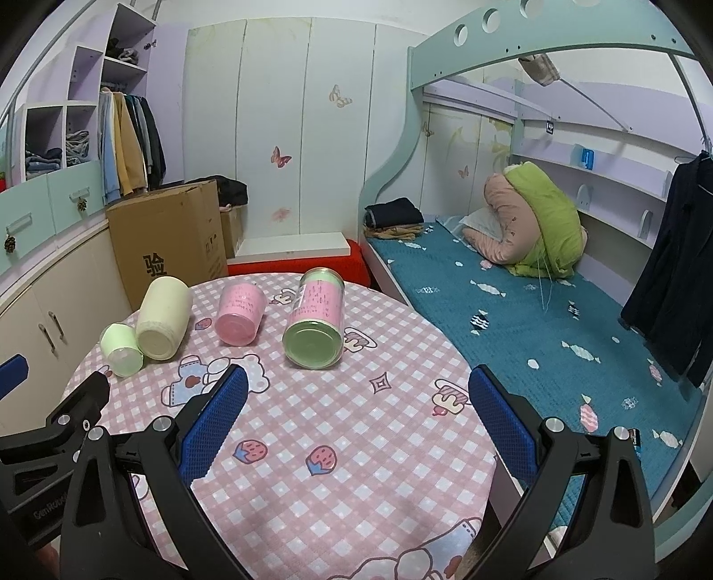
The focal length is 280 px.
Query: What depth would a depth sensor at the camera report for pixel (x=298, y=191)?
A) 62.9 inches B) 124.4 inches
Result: A)
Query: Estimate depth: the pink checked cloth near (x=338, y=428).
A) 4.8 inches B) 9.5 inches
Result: B)
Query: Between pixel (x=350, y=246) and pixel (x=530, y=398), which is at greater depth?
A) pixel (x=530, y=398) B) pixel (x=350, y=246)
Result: B)
